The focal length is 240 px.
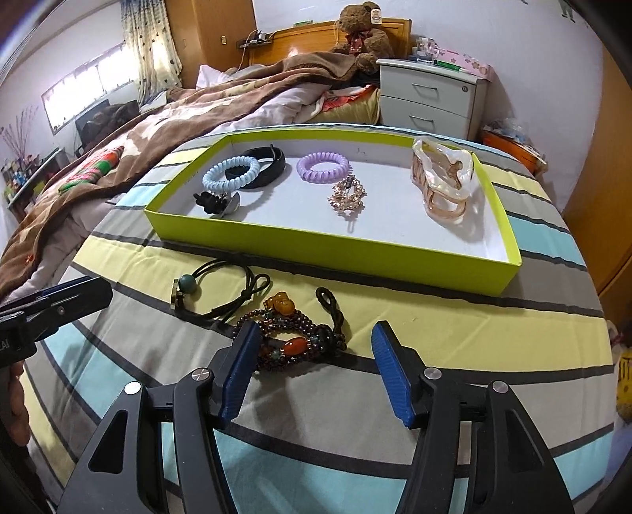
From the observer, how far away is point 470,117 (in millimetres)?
621

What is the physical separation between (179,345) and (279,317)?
6.7 cm

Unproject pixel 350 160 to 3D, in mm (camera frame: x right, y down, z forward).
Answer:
(38, -110, 236)

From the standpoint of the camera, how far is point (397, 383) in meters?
0.076

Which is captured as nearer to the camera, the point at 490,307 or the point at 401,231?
the point at 490,307

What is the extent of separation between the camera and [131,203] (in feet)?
0.826

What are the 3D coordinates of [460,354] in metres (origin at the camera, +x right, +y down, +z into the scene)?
(0.080, 0.048, 0.109)

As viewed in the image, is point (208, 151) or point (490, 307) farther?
point (208, 151)

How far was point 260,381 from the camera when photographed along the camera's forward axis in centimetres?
11.3

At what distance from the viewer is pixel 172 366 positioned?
0.390 ft

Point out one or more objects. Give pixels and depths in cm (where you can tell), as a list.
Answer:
- beaded bracelet [294,342]
- black cord hair tie [221,287]
- tray [340,249]: 13.3 cm

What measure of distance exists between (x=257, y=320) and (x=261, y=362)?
0.026 metres

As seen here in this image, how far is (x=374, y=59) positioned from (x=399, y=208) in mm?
972

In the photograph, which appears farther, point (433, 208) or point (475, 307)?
point (433, 208)

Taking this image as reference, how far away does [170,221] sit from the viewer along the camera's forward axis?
0.160 metres

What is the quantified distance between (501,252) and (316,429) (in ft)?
0.504

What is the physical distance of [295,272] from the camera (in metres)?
0.153

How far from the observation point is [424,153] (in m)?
0.174
